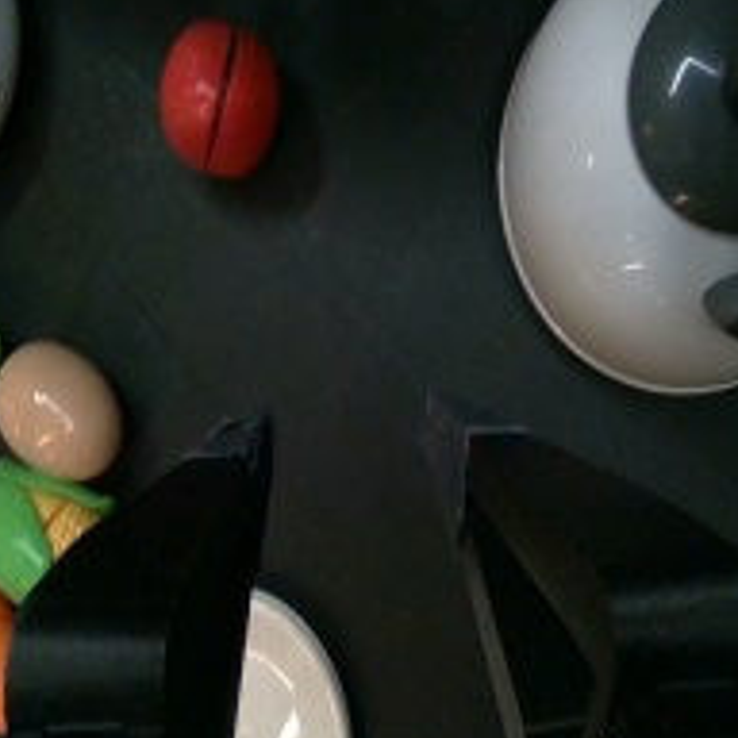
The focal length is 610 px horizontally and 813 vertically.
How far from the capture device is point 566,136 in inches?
7.63

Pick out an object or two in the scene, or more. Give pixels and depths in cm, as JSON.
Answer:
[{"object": "egg", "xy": [55, 413], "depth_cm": 24.2}]

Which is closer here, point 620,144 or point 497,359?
point 620,144

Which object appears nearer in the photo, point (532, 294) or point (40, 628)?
point (40, 628)

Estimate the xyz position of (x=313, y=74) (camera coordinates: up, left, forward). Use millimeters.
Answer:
(94, 24, 254)

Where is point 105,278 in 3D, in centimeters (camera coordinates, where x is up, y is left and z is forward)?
(3.2, 12.3, 27.3)

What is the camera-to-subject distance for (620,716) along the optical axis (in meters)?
0.074

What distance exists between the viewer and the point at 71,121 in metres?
0.279

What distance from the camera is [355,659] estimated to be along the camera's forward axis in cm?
24.5

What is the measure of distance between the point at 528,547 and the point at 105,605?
0.061 meters

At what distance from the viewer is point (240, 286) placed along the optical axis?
259 millimetres

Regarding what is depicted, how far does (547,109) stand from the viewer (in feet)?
0.654

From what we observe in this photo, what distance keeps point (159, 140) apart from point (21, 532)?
0.141 meters

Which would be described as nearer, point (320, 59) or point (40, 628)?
point (40, 628)

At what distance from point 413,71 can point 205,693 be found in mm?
200

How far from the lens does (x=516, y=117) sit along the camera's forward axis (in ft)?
0.709

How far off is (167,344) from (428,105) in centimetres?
13.7

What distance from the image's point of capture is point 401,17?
0.809ft
